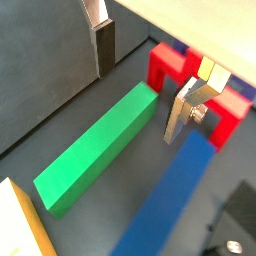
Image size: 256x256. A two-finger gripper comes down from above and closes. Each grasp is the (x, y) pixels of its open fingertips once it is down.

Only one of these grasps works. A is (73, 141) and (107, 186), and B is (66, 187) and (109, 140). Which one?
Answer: A

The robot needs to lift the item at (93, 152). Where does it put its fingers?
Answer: [[90, 125], [118, 175]]

